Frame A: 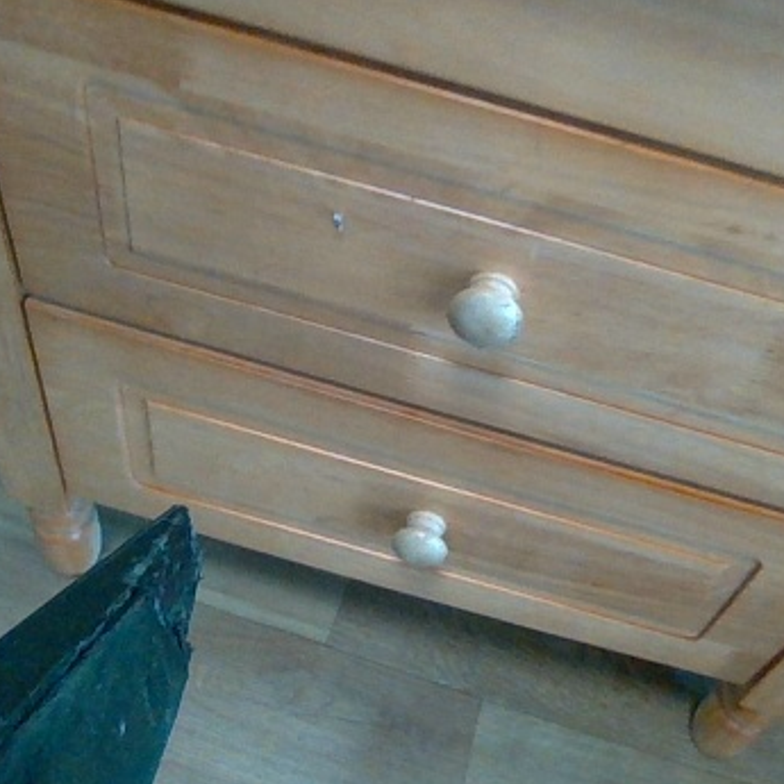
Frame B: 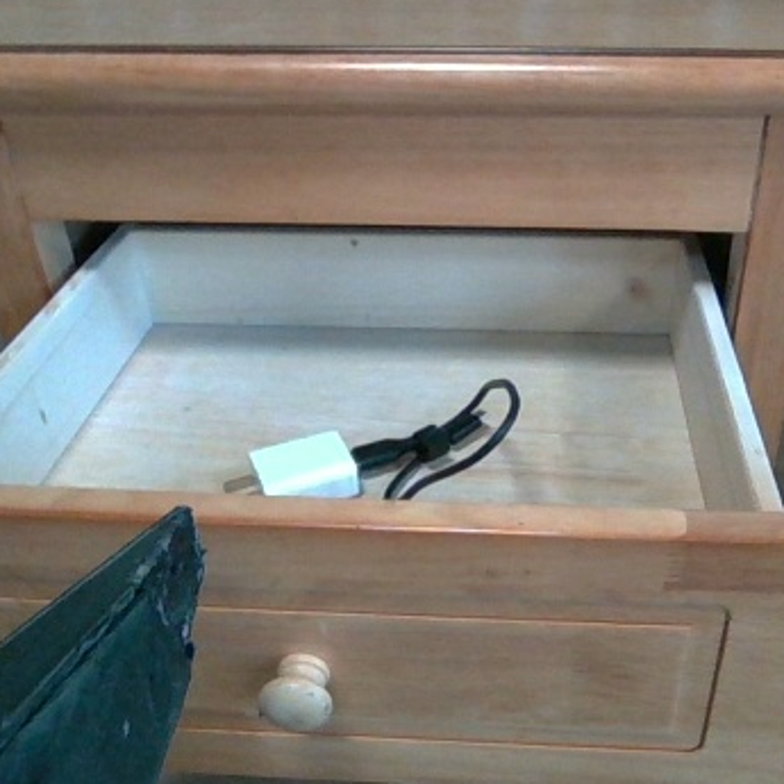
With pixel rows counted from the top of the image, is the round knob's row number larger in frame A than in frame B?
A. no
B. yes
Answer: A.
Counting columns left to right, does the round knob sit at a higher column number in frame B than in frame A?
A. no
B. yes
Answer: A.
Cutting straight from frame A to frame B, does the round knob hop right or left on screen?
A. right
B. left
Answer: B.
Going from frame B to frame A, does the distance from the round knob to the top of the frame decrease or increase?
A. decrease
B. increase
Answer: A.
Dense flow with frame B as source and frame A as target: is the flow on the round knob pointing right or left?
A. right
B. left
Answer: A.
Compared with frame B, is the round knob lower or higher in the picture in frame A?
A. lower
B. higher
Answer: B.
